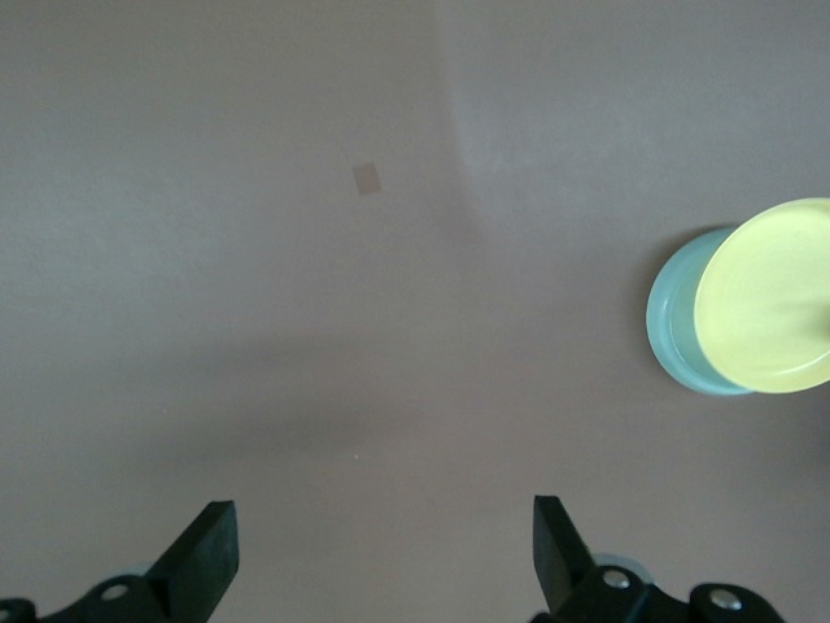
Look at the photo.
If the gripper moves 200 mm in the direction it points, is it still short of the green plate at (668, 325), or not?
Yes
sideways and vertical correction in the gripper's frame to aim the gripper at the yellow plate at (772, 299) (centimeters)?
Right: 33.1 cm, up: 5.3 cm
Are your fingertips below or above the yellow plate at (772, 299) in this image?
Below
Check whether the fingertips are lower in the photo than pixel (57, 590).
No
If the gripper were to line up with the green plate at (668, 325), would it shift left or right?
Right
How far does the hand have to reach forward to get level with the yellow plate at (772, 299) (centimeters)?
Around 29.6 cm
